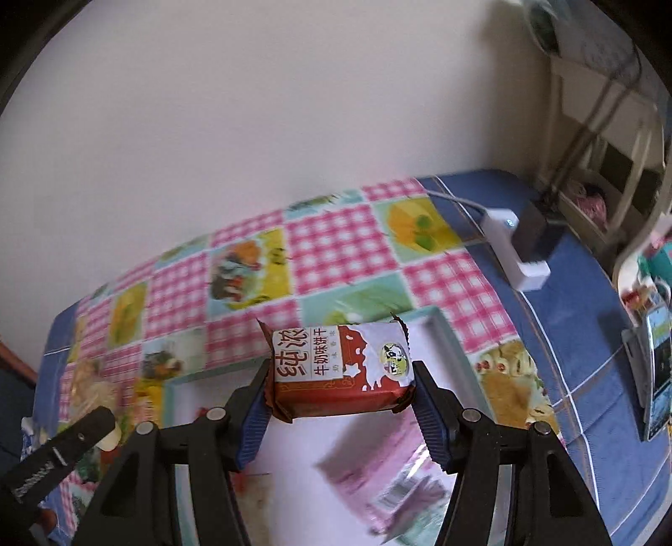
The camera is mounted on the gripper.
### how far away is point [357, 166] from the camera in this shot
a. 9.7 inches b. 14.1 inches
b

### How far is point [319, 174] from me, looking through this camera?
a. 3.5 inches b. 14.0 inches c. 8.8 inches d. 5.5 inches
b

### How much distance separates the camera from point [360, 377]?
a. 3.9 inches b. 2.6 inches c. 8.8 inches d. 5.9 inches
a

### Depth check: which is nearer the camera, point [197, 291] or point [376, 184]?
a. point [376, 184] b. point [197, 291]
b

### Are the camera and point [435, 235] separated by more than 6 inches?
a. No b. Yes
b

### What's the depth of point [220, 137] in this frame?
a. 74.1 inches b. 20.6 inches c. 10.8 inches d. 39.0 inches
c

